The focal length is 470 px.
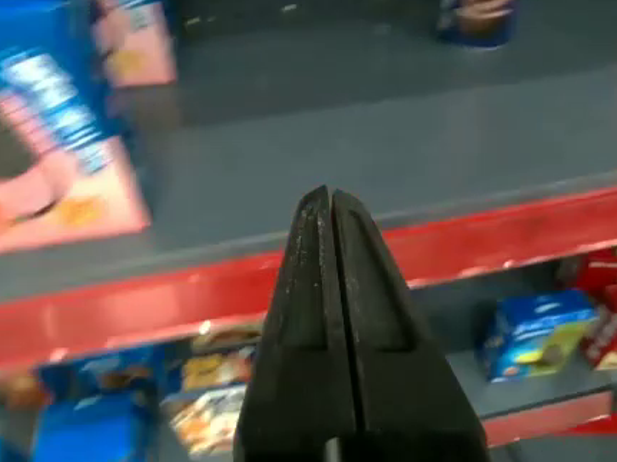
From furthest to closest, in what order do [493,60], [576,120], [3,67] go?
[493,60] > [576,120] > [3,67]

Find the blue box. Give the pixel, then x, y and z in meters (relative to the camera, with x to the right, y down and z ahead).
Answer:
(5, 115), at (-0.154, -0.059, 0.236)

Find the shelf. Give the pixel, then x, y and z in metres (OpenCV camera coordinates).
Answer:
(262, 276), at (-0.029, 0.028, 0.297)

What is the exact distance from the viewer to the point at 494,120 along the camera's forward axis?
36.9 centimetres

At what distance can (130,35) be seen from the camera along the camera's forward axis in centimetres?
38.6

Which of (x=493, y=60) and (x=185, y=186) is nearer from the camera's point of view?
(x=185, y=186)

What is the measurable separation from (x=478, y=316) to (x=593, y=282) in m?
0.153

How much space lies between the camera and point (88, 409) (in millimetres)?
561

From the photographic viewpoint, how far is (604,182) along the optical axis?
32.2 centimetres

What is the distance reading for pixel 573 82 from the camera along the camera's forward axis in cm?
40.5

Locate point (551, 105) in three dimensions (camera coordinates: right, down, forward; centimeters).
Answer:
(19.1, -9.9, 38.3)

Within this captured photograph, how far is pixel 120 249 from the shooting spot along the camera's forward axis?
28.9 cm

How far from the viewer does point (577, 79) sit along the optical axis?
40.8 centimetres

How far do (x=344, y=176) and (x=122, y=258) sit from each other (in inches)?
6.03

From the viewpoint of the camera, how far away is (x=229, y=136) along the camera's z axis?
1.193ft

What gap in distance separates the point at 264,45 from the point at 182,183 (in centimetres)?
20.7

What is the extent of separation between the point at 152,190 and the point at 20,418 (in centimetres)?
49.4

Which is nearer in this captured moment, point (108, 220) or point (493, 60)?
point (108, 220)

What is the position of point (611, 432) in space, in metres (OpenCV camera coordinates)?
(0.617, 0.411, 0.995)
